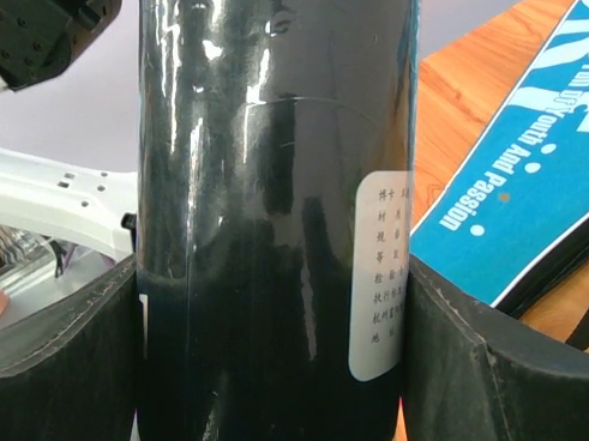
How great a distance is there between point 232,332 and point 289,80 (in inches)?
2.00

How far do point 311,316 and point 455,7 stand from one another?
26.70 inches

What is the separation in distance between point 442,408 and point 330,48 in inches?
2.94

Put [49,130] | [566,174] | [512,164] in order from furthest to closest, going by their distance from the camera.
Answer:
[49,130] > [512,164] > [566,174]

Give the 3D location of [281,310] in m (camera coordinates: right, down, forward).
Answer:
(-0.003, 0.018, 0.103)

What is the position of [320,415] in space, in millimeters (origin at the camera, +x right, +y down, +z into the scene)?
(5, 40, 106)

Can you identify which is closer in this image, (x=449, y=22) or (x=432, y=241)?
(x=432, y=241)

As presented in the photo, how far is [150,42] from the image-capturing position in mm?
108

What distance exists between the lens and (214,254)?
103 mm

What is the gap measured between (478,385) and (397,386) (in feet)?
0.12

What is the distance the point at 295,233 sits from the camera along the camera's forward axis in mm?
102

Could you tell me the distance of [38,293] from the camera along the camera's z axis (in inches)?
27.47

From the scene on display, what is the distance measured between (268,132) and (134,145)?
649 mm

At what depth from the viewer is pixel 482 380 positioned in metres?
0.09

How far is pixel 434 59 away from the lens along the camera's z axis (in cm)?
64.7

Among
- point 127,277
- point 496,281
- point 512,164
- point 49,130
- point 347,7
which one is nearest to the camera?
point 347,7

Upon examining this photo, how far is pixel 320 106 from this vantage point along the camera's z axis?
0.10 metres

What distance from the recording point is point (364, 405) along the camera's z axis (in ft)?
0.36

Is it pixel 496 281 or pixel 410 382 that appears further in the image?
pixel 496 281

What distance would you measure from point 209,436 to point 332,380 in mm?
28

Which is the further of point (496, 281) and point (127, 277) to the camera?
point (496, 281)

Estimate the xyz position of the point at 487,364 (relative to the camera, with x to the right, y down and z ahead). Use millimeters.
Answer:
(30, 23, 83)

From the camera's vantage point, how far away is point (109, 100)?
65.9 centimetres
